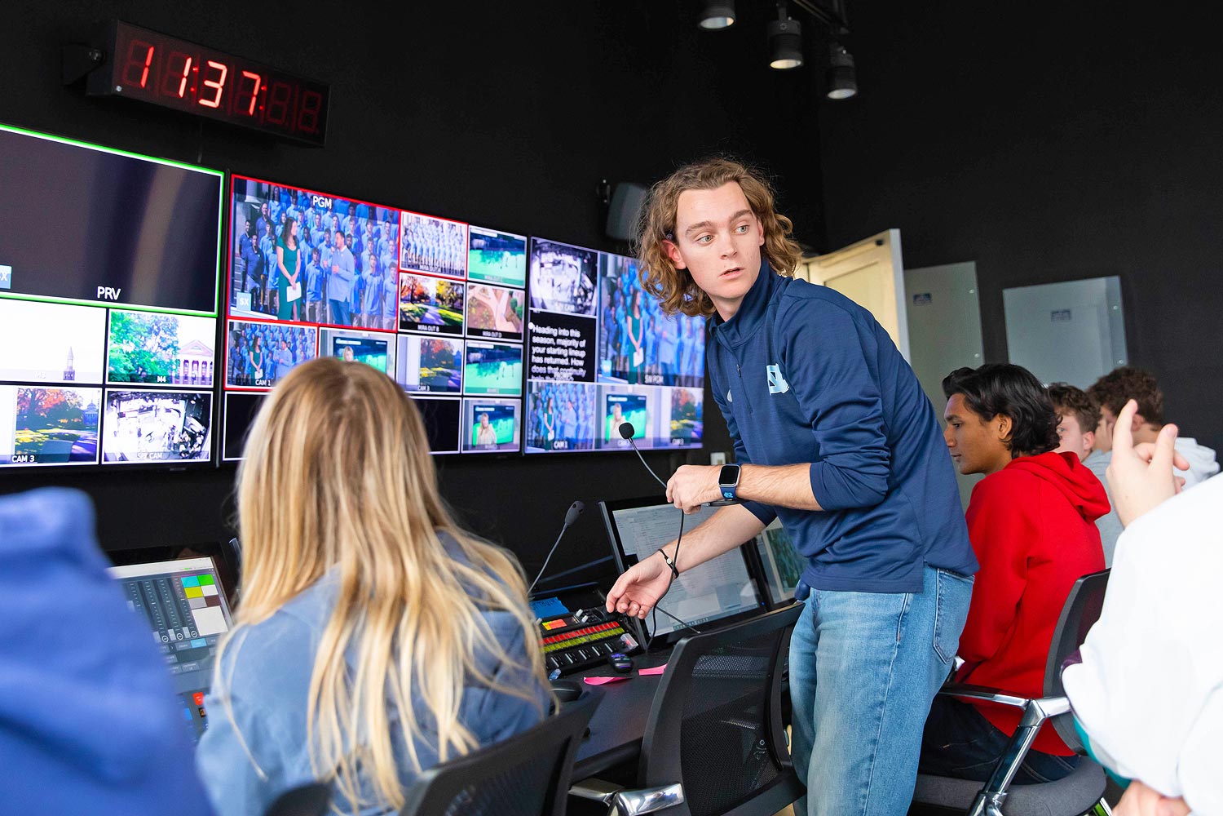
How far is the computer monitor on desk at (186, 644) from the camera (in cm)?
171.3
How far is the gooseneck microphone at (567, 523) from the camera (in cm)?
242.2
